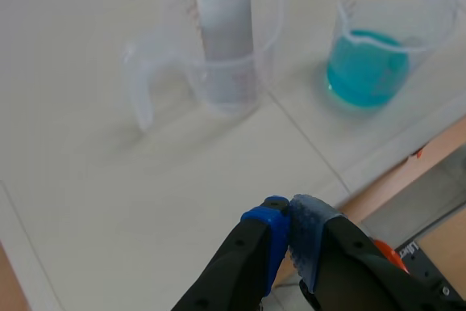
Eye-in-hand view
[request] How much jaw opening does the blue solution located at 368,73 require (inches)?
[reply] Roughly 2.7in
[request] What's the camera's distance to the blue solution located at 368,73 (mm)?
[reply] Roughly 270mm
